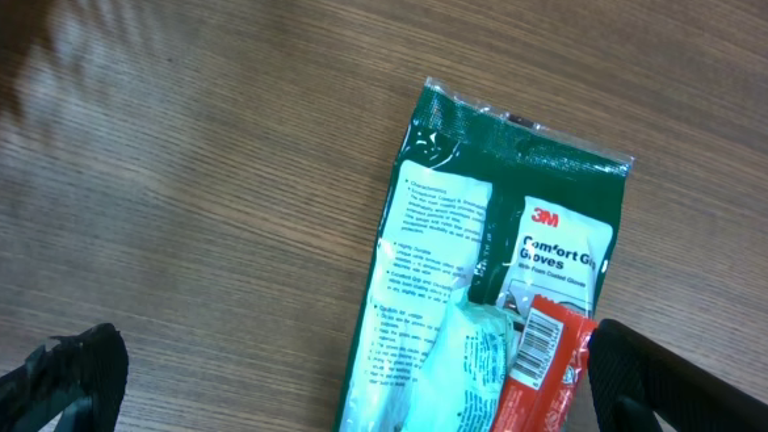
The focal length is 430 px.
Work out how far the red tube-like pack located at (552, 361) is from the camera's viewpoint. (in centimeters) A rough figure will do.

About 19 centimeters.

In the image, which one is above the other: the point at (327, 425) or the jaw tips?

The jaw tips appear above the point at (327, 425) in the image.

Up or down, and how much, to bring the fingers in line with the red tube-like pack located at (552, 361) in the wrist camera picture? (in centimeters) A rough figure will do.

About 8 centimeters down.

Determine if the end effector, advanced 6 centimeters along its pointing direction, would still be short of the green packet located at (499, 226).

Yes.

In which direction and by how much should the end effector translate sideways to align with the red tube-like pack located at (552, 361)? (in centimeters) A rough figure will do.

8 centimeters to the right.

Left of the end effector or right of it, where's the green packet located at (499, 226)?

The green packet located at (499, 226)? right.

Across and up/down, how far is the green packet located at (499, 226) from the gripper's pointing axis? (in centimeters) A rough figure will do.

The gripper should go 7 centimeters to the right and 4 centimeters down.

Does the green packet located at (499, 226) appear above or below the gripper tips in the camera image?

In the camera image, the green packet located at (499, 226) is above the gripper tips.

